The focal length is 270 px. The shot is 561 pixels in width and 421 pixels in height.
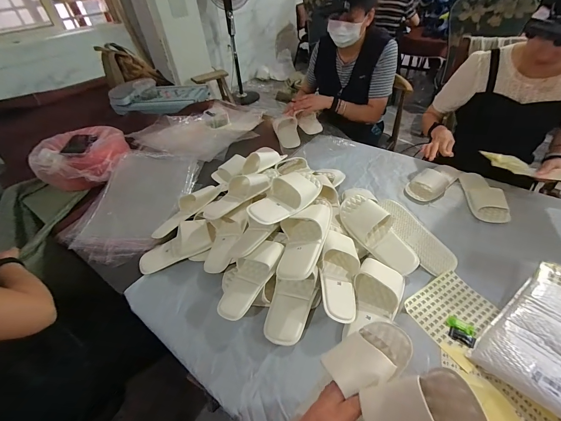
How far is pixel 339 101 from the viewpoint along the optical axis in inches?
45.79

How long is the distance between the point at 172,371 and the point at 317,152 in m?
1.11

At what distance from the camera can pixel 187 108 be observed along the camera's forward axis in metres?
1.39

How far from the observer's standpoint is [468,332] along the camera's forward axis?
21.30 inches

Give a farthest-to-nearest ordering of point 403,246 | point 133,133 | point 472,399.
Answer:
point 133,133 > point 403,246 > point 472,399

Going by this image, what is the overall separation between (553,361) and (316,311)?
0.43 meters

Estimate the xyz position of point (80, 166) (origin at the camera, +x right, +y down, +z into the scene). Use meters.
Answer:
(-0.723, -0.160, 0.964)

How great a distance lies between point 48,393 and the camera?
60.7 centimetres

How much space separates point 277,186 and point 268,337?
1.138ft

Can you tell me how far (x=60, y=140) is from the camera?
1.03m

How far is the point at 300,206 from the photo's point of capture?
2.092 ft

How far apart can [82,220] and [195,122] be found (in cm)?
67.7

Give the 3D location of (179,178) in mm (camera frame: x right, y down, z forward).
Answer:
(-362, -116, 953)

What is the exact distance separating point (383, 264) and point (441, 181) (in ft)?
1.23

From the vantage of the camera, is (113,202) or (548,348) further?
(113,202)

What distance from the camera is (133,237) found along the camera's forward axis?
79.7 cm

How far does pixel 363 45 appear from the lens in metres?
1.13

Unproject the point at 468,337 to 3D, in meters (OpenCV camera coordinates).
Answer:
(0.377, 0.254, 0.535)

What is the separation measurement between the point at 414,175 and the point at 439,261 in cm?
36.0

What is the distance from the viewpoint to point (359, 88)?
123.3 centimetres

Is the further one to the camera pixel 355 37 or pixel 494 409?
pixel 355 37

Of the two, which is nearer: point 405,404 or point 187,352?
point 405,404

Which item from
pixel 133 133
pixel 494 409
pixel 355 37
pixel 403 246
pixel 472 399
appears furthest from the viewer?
pixel 133 133
